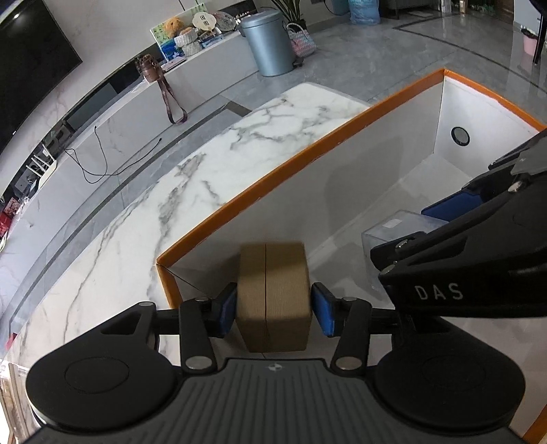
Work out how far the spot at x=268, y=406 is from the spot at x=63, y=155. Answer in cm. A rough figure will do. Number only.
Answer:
173
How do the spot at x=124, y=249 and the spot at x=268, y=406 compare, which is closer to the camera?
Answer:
spot at x=268, y=406
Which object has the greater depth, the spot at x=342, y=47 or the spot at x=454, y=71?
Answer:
spot at x=342, y=47
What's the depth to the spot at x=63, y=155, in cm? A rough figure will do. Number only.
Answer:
111
